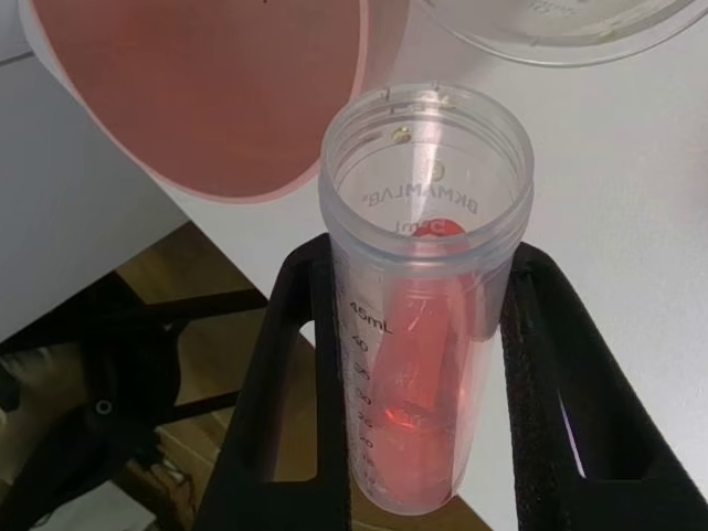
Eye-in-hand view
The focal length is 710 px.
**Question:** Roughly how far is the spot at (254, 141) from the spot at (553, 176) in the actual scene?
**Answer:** I get 116 mm.

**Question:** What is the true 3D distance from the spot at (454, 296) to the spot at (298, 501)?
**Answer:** Roughly 42 mm.

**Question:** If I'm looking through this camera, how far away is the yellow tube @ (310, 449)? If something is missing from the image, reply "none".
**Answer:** none

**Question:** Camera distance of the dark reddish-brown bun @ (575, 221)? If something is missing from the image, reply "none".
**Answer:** none

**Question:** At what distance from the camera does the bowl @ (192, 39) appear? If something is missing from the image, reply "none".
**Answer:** I'd say 296 mm.

